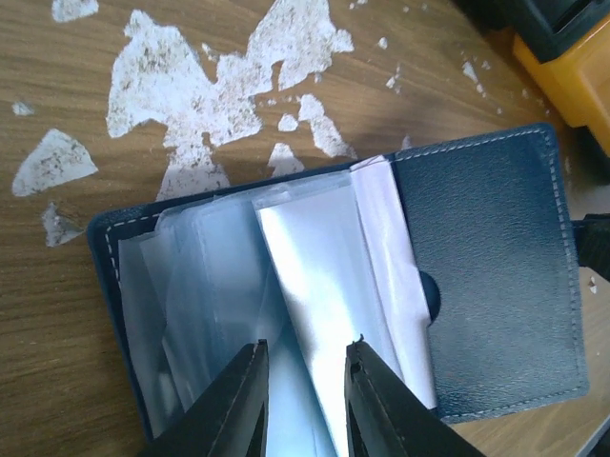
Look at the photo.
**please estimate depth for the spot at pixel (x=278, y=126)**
0.121 metres

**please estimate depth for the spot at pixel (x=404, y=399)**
0.064 metres

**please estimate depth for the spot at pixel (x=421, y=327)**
0.134 metres

